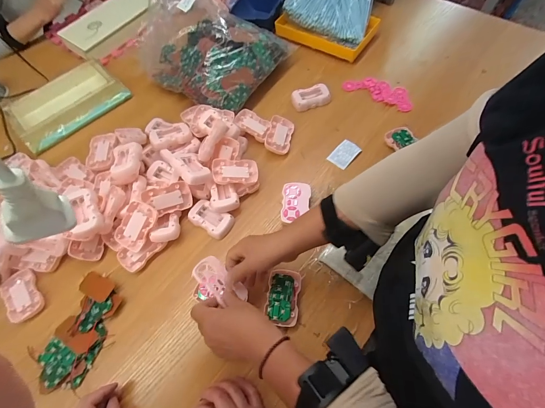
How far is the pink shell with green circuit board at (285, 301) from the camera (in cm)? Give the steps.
Endpoints: (286, 269), (280, 327)
Actual size ≈ 10.0 cm
Size in pixels = √((286 - 280)² + (327 - 269)²) = 58 px
Focal length ≈ 290 px
Depth = focal length · actual size / size in pixels = 290 · 10.0 / 58 = 50.0 cm
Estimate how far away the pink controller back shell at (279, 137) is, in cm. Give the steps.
Endpoints: (285, 118), (273, 153)
Actual size ≈ 8.5 cm
Size in pixels = √((285 - 273)² + (153 - 118)²) = 37 px
Depth = focal length · actual size / size in pixels = 290 · 8.5 / 37 = 66.6 cm
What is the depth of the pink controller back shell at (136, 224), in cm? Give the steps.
Endpoints: (146, 203), (124, 247)
Actual size ≈ 9.3 cm
Size in pixels = √((146 - 124)² + (247 - 203)²) = 49 px
Depth = focal length · actual size / size in pixels = 290 · 9.3 / 49 = 55.0 cm
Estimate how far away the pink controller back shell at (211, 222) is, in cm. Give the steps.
Endpoints: (193, 206), (229, 231)
Actual size ≈ 8.7 cm
Size in pixels = √((229 - 193)² + (231 - 206)²) = 44 px
Depth = focal length · actual size / size in pixels = 290 · 8.7 / 44 = 57.3 cm
